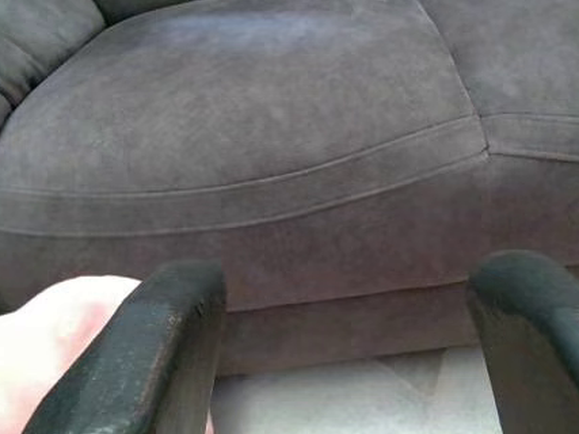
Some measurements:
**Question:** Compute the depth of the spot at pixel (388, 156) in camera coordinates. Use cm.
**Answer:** 53.3 centimeters

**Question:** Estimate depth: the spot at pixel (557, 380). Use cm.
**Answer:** 6.7 centimeters

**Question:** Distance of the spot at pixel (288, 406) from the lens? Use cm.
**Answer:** 76.8 centimeters

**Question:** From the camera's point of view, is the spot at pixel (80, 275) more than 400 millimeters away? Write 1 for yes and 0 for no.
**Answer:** 1

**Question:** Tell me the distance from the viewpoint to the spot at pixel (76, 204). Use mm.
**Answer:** 545 millimeters

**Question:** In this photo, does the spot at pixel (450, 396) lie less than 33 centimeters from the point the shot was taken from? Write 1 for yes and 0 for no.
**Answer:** 0

